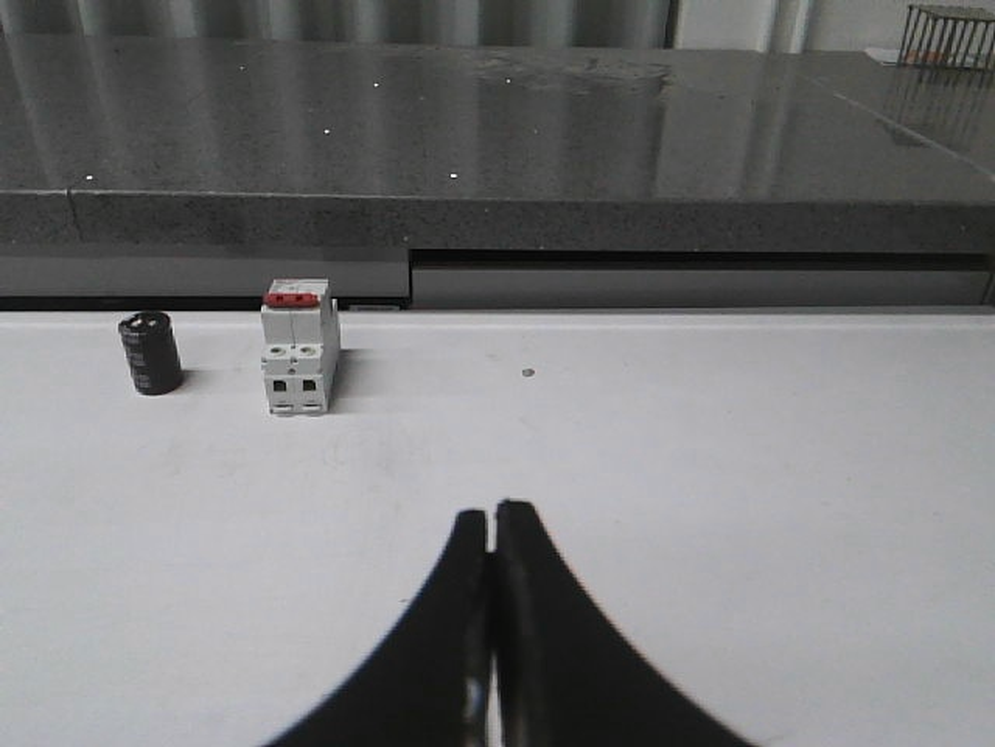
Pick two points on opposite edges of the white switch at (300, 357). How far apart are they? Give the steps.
Actual span ≈ 8.5 cm
Endpoints: (298, 278), (302, 412)
Span in the image = √((302 − 298)² + (412 − 278)²) = 134 px
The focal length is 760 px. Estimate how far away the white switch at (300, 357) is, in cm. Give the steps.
Distance from the camera = focal length × actual span ÷ span in the image = 760 × 8.5 ÷ 134 = 48.2 cm
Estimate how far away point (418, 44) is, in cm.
102.2
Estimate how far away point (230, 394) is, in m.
0.499
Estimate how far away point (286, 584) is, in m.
0.365
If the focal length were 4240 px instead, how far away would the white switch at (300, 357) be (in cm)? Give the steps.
Distance from the camera = focal length × actual span ÷ span in the image = 4240 × 8.5 ÷ 134 = 269.0 cm
